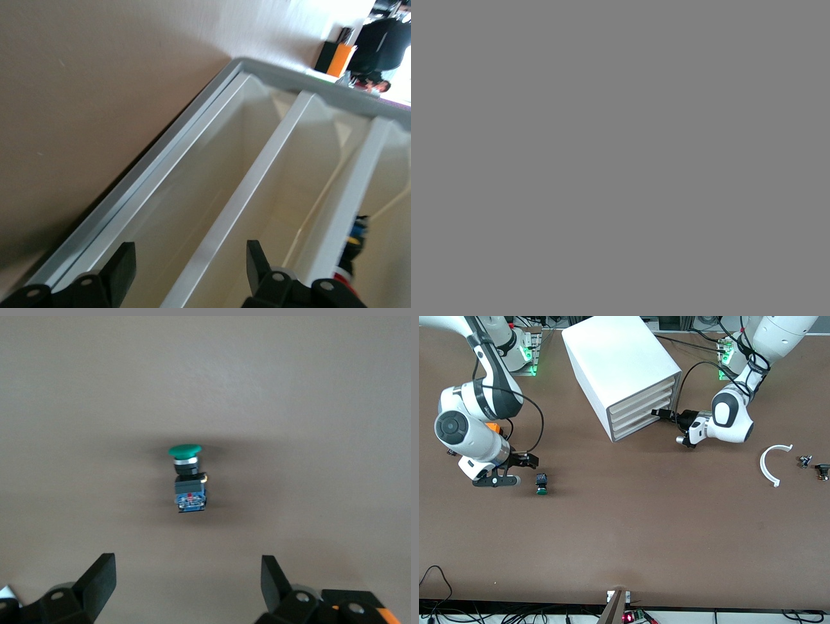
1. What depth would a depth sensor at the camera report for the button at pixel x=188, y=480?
290 millimeters
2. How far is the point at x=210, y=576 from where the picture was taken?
349 millimeters
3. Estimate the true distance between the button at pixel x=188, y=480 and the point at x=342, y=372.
216 millimeters
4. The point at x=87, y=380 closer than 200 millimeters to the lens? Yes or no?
no
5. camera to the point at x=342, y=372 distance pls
283 millimeters
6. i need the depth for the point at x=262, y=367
285 millimeters
